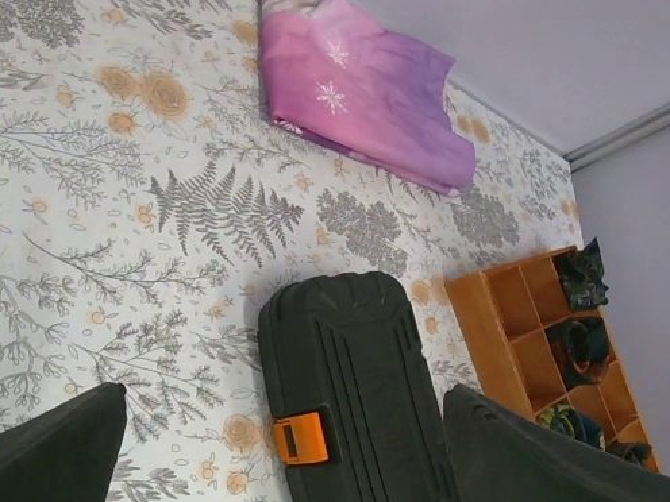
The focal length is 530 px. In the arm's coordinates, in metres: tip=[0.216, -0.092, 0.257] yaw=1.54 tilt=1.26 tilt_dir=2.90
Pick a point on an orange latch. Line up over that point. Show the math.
Orange latch: at (299, 436)
Where the gripper would land: (76, 454)
Offset right in the picture ≈ 0.150 m
Offset up in the picture ≈ 0.019 m
Picture right, in the arm's axes = (cos(yaw), sin(yaw)) = (cos(1.54), sin(1.54)) = (0.031, 1.000)
Picture up, in the arm's axes = (-sin(yaw), cos(yaw)) = (-1.000, 0.031)
Move = offset right × picture right + offset up × picture up = 0.150 × (0.031, 1.000) + 0.019 × (-1.000, 0.031) = (-0.014, 0.151) m
Target = tip + move = (0.216, -0.092) + (-0.014, 0.151) = (0.202, 0.059) m
Length of the move = √((-0.014)² + 0.151²) = 0.152 m
Lined up already (within 0.02 m)? 0.152 ≥ 0.02, so no
